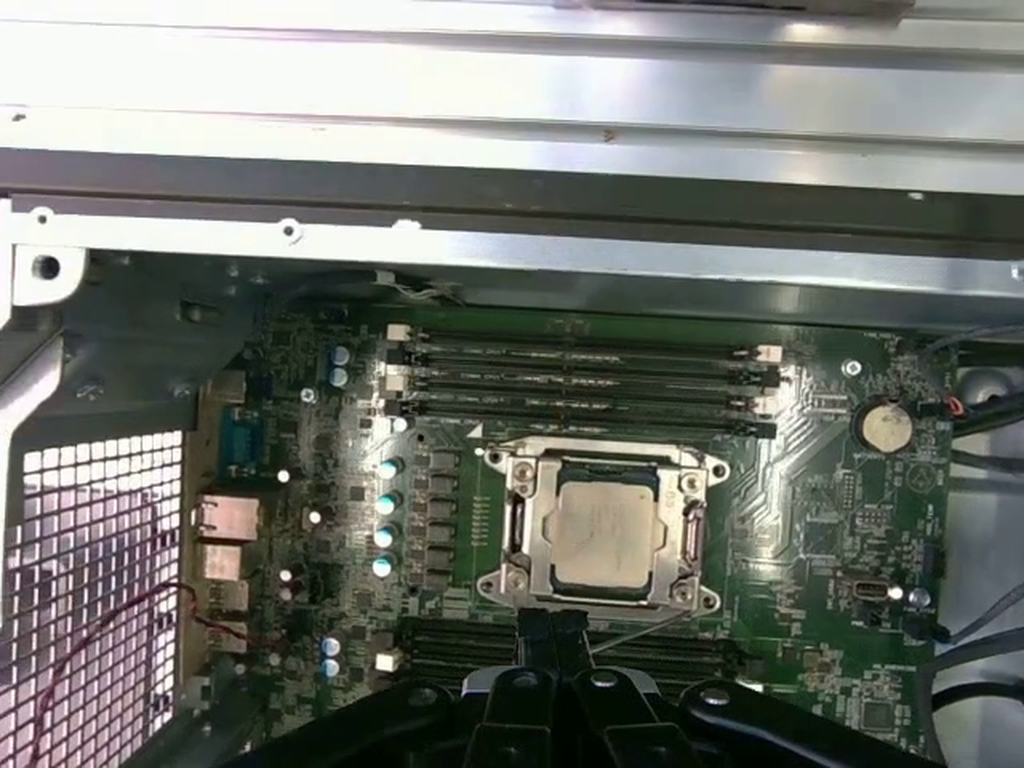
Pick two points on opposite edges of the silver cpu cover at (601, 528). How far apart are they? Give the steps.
Real size ≈ 8.2 cm
Edges: (505, 523), (703, 535)
Apparent size = sqrt((703 - 505)^2 + (535 - 523)^2) = 198 px
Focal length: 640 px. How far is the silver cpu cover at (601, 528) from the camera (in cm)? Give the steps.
Depth = focal length * real size / apparent size = 640 * 8.2 / 198 = 26.5 cm
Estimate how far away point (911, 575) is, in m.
0.264
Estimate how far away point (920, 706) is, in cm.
25.9
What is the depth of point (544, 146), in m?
0.293
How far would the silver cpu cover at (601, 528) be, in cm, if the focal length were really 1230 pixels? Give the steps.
Depth = focal length * real size / apparent size = 1230 * 8.2 / 198 = 50.9 cm
